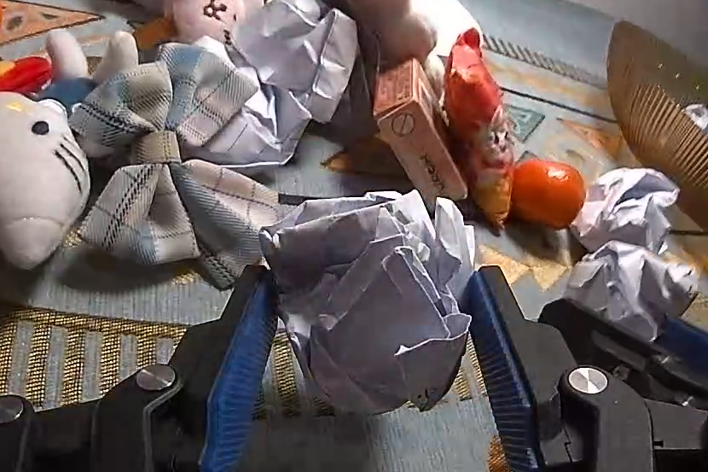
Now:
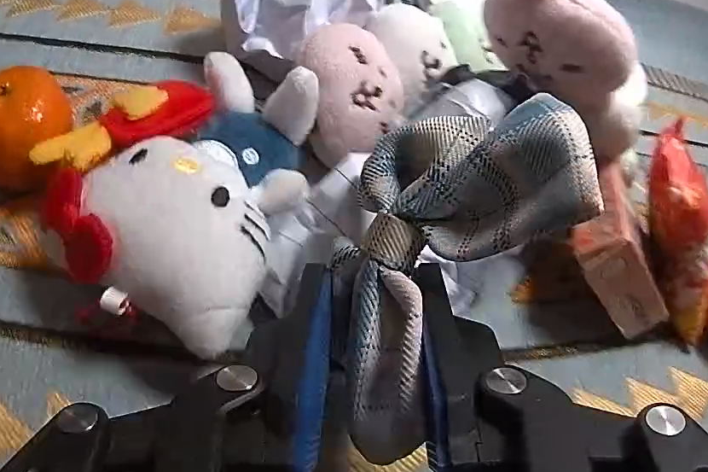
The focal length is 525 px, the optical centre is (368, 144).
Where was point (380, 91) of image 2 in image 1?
[225, 8]
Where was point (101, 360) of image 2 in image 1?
out of view
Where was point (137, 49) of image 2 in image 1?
out of view
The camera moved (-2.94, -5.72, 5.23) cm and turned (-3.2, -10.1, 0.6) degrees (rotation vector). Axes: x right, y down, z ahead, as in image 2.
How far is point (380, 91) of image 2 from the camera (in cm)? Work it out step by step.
In image 1: (225, 8)
Lens distortion: too large to triangulate
Depth by eye ~ 18.2 cm
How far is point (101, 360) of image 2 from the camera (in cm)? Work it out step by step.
In image 1: out of view, so can't triangulate
Depth by eye ~ 11.8 cm
